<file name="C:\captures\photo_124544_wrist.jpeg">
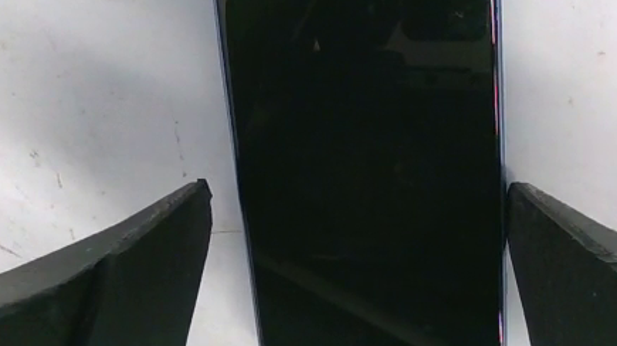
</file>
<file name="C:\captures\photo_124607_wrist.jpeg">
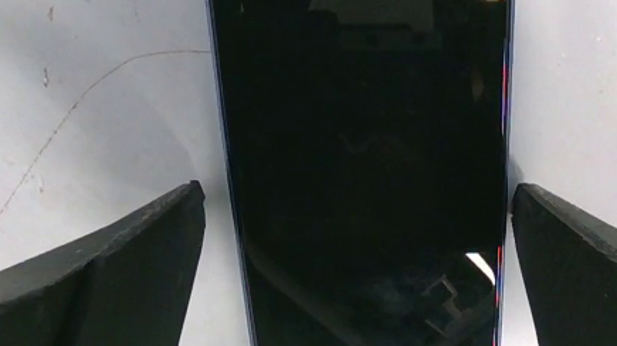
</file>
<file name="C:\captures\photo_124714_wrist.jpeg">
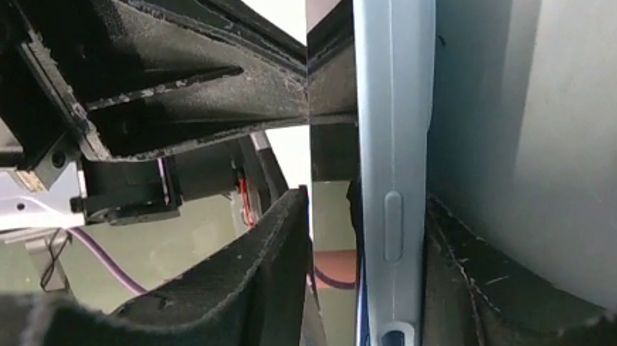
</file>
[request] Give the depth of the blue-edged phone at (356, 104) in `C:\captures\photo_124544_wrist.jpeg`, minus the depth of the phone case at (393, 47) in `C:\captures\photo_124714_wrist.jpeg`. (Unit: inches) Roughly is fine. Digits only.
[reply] 2
